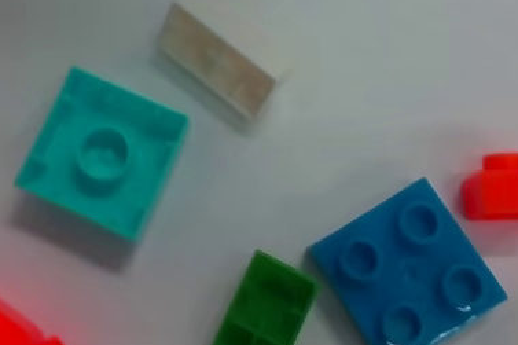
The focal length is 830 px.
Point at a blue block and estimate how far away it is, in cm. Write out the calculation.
Location: (406, 274)
Edges: (348, 313), (465, 233)
Size in the image = √((465 − 348)² + (313 − 233)²) = 142 px
Physical size ≈ 3.1 cm
Depth = focal length × physical size / size in the image = 830 × 3.1 / 142 = 18.1 cm
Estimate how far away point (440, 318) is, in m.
0.182
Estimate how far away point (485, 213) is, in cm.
18.6
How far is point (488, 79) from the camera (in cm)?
20.6
